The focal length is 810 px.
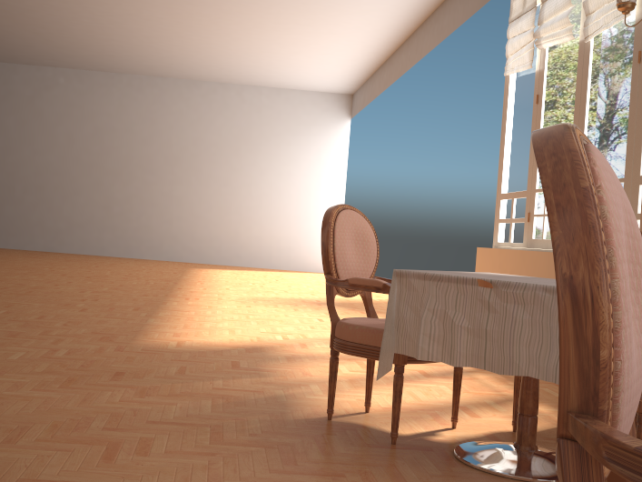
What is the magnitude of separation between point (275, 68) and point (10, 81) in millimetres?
5970

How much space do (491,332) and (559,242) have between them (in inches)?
77.9

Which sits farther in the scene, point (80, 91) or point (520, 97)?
point (80, 91)

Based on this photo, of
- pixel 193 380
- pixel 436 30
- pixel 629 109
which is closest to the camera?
pixel 193 380

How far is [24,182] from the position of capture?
55.9 feet

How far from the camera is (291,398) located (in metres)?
3.84

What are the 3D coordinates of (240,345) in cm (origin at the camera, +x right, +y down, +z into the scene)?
(-55, 71, 549)

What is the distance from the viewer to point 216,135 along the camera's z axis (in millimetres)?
17545

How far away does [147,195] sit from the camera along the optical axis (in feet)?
57.0

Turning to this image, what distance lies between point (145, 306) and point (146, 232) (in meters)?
10.2

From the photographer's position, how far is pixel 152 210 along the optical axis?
57.1 ft

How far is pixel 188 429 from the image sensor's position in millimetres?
3081

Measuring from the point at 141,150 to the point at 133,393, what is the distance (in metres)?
14.3

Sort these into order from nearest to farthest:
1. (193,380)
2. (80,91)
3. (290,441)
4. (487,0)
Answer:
(290,441) → (193,380) → (487,0) → (80,91)

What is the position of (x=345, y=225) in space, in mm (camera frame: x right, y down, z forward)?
(106, -70, 3551)

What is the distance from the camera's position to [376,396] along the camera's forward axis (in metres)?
4.08

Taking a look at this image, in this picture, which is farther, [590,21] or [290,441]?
[590,21]

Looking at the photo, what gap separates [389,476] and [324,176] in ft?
50.2

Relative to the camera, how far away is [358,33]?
1254 centimetres

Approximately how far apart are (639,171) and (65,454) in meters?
3.95

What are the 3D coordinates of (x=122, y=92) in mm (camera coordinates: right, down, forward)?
(-4341, -3240, 17280)

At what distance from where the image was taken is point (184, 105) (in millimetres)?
17453
